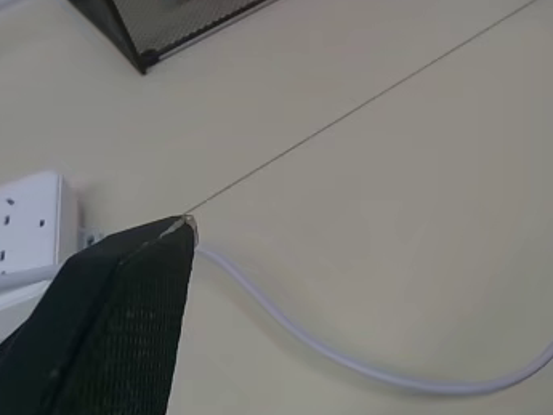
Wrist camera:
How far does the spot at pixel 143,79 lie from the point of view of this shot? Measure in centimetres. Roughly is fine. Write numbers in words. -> forty-five centimetres
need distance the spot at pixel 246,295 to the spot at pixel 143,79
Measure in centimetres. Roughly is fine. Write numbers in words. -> twenty-three centimetres
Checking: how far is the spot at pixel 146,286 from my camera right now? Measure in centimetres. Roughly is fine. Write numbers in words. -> eight centimetres
